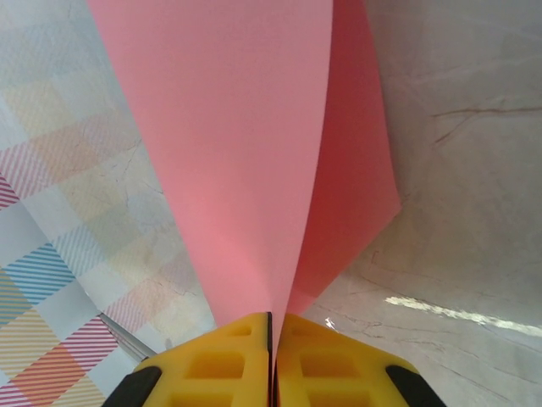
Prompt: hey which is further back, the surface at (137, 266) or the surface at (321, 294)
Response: The surface at (137, 266) is further away.

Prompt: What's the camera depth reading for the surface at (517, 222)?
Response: 6.2 cm from the camera.

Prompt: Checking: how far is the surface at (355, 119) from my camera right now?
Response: It's 7.2 cm away.

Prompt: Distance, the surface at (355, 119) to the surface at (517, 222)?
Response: It's about 3.7 cm.

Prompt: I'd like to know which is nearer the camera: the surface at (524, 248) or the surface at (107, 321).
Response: The surface at (524, 248) sits closer.

